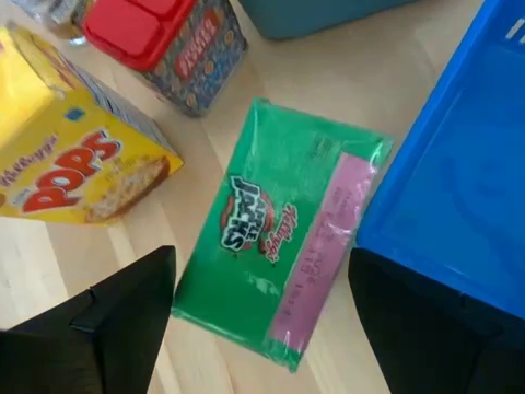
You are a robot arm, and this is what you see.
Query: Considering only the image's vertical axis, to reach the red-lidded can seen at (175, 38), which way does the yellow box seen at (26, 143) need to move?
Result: up
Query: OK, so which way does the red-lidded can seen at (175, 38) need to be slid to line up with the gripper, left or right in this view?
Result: right
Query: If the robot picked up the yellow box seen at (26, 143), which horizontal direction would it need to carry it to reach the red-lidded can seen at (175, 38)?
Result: right
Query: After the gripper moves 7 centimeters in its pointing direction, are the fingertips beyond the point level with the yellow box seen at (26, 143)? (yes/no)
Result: yes
